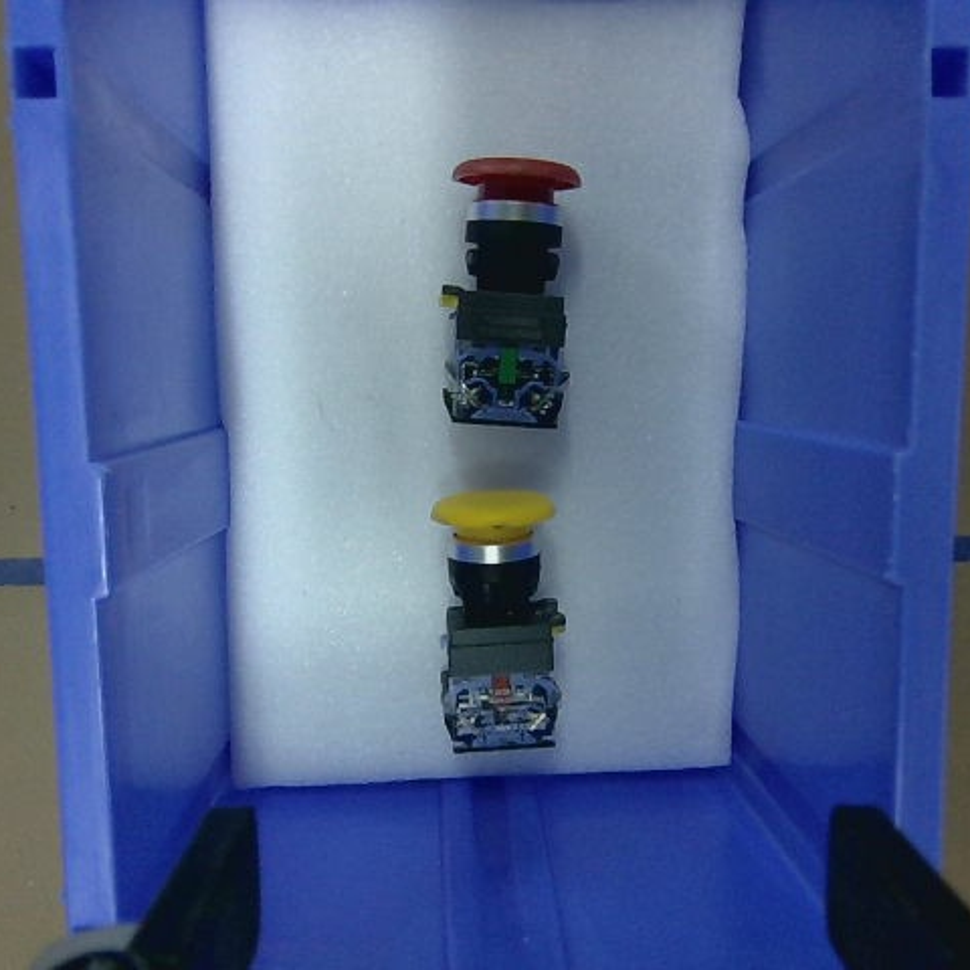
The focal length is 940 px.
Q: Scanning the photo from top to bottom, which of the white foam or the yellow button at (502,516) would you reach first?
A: the white foam
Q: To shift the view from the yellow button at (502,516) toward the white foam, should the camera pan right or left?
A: left
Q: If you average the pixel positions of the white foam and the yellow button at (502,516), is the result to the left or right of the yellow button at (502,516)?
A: left
